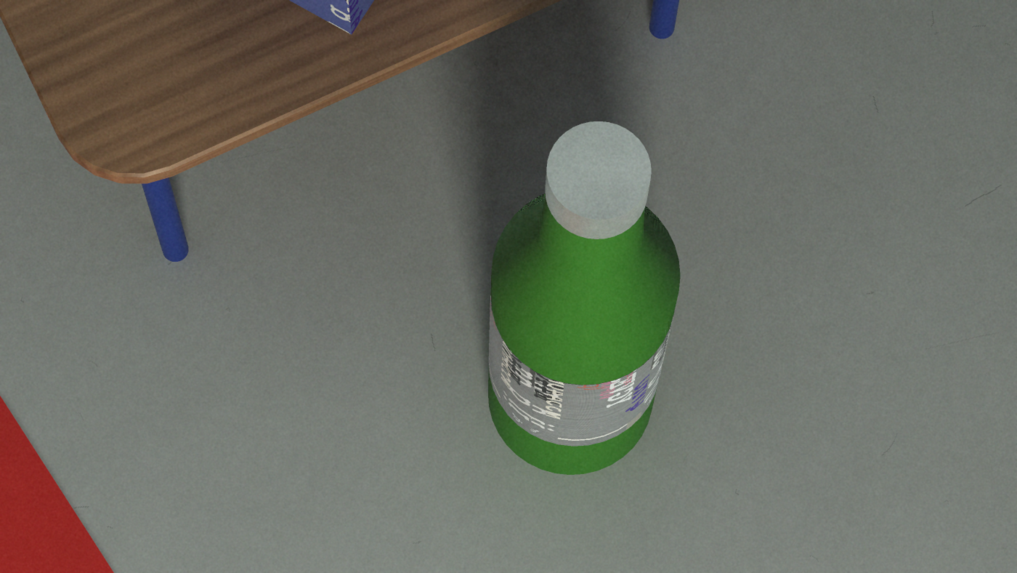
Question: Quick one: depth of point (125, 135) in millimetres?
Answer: 930

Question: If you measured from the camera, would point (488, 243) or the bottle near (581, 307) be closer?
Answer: bottle near (581, 307)

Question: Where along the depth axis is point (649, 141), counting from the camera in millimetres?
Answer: 1067

